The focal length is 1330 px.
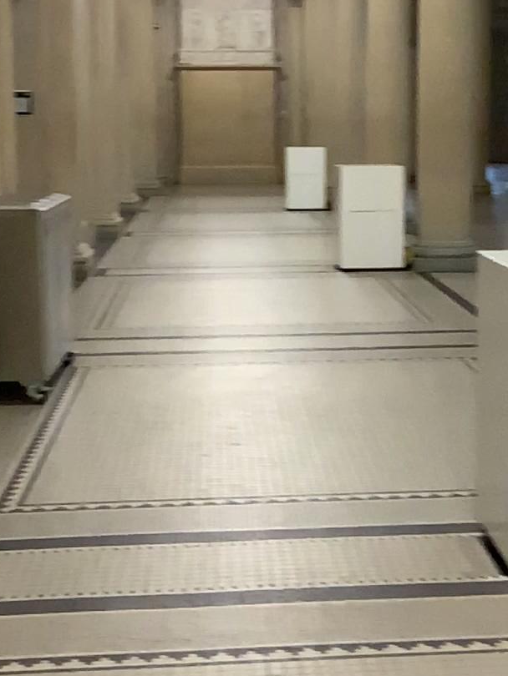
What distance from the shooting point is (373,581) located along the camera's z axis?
4.25 meters

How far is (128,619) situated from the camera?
3957 millimetres

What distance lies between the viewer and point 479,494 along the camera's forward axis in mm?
4783

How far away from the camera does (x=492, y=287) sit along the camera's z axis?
4390 millimetres

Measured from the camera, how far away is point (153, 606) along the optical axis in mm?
4058

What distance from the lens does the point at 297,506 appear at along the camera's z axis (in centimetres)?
483
